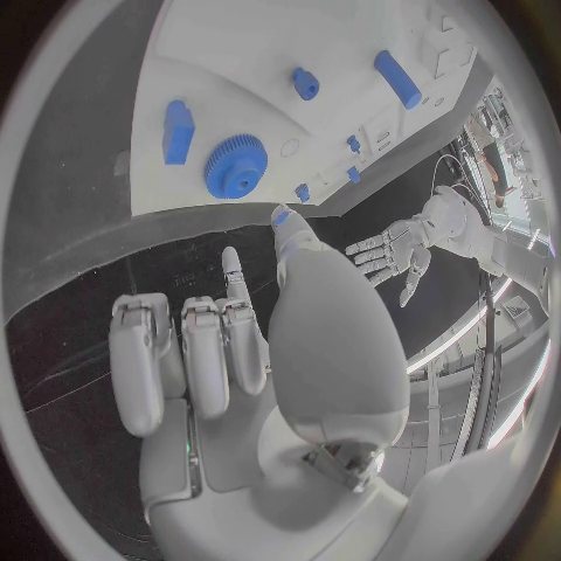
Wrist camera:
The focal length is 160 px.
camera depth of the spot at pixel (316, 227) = 101.5 cm
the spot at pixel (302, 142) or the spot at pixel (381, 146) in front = the spot at pixel (302, 142)
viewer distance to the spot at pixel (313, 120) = 11.2 cm
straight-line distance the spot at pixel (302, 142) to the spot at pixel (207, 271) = 63.5 cm
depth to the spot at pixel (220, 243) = 70.8 cm
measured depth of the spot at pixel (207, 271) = 67.7 cm
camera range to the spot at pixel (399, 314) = 91.5 cm
